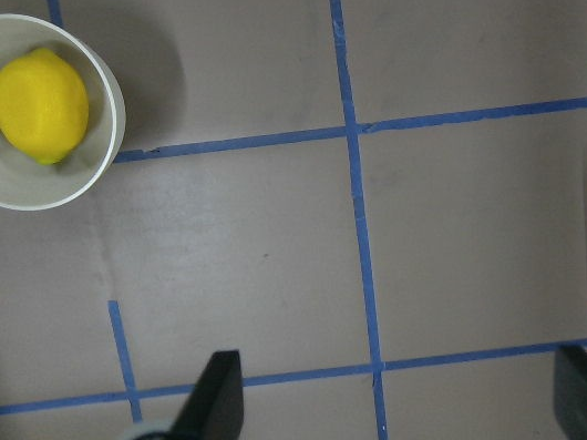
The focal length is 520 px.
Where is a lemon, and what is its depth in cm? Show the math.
Position in the image: (42, 91)
Edges: (44, 48), (44, 163)
Apparent size = 163 - 48 = 115 px
Physical size ≈ 9.5 cm
Depth = focal length · physical size / apparent size = 520 · 9.5 / 115 = 43.0 cm
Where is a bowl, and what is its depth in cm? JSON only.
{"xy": [33, 185], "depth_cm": 43.5}
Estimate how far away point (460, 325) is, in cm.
50.9
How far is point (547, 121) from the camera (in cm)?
47.1
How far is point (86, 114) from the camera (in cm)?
44.0
